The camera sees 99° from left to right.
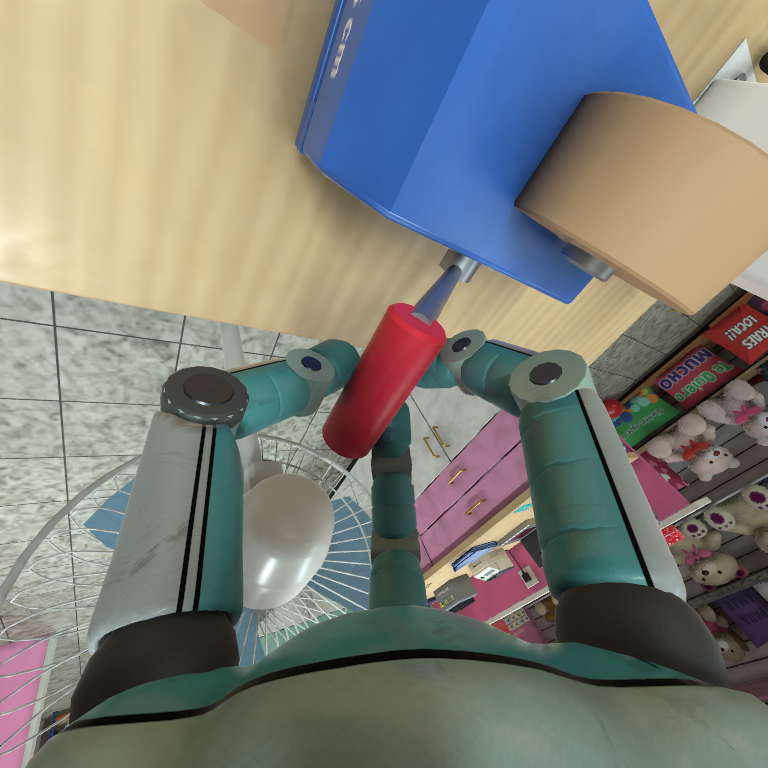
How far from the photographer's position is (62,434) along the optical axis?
1.28m

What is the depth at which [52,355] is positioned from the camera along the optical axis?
1.06 metres

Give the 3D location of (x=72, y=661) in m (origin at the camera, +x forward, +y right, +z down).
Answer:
(2.799, -2.647, 2.358)

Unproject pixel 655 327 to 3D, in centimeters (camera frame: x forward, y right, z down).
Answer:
(262.4, 216.2, -45.0)

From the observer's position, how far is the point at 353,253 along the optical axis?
0.889 feet

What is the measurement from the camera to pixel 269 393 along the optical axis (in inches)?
3.42

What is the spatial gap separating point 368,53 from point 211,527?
7.38 inches

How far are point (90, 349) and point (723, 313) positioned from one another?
414.3 cm

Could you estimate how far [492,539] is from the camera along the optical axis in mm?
1422

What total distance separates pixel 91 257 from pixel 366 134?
0.19 metres

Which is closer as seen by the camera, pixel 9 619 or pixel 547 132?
pixel 547 132

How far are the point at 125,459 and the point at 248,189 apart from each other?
5.668ft

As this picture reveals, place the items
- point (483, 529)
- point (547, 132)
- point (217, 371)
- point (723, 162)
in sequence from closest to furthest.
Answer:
point (217, 371), point (723, 162), point (547, 132), point (483, 529)

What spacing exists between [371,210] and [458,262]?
3.60 inches

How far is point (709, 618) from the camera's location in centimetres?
281.0

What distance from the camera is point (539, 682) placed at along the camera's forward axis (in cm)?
2.6

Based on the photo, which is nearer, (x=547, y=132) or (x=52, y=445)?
(x=547, y=132)

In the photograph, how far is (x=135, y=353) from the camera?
116.4 centimetres

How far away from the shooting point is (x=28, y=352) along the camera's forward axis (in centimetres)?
103.2

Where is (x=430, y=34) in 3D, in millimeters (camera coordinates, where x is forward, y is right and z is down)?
(128, 18, -136)

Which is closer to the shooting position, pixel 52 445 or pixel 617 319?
pixel 617 319

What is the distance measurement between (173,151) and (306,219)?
8.3 cm

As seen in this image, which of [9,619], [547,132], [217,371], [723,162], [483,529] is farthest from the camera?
[9,619]
